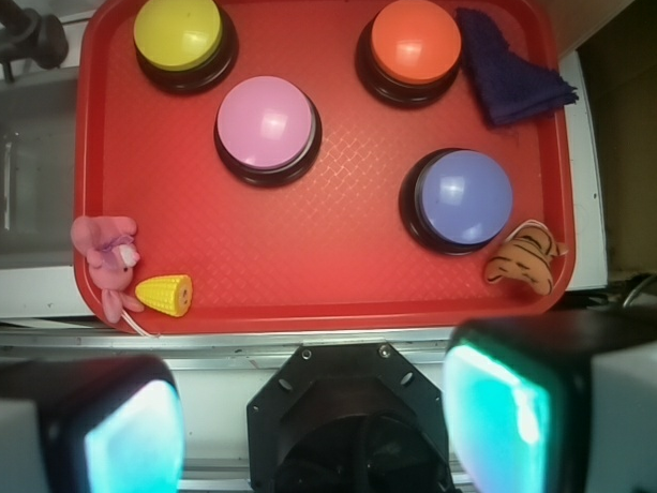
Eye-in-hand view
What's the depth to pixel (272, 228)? ~29.8 cm
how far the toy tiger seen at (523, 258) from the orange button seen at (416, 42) ~18.7 cm
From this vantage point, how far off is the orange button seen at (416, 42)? ~27.0 cm
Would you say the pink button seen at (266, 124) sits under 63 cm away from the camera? yes
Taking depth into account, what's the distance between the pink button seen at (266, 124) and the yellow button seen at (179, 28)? ~10.7 cm
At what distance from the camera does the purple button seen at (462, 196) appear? ~26.9 cm
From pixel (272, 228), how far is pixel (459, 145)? ~17.6 cm
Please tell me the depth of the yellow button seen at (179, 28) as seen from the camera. ~26.5 cm
